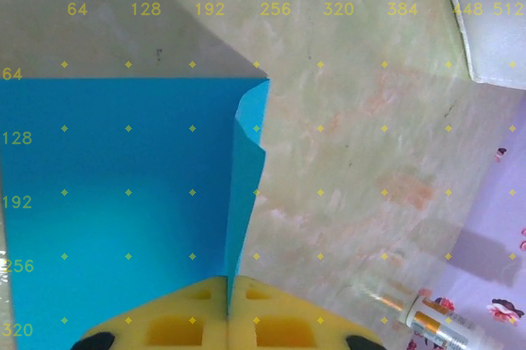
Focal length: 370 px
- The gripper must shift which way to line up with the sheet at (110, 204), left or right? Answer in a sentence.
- With respect to the fingers, the sheet at (110, 204) is located on the left.
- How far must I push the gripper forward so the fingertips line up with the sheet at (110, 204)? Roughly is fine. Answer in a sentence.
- Along where the gripper points, the separation between its tips and the sheet at (110, 204) is 2 centimetres.
